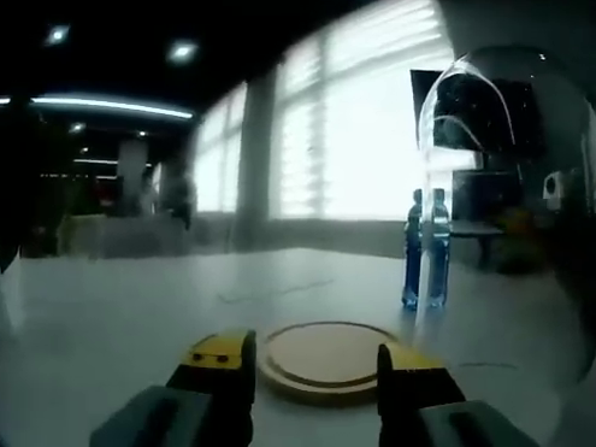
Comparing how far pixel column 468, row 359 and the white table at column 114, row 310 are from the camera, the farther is the white table at column 114, row 310.
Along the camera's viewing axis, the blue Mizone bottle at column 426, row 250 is 38.7cm out.
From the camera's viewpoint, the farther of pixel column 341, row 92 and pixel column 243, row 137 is pixel column 243, row 137.
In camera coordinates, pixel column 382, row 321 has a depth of 38.2cm.
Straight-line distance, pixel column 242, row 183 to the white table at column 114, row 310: 259.0cm.
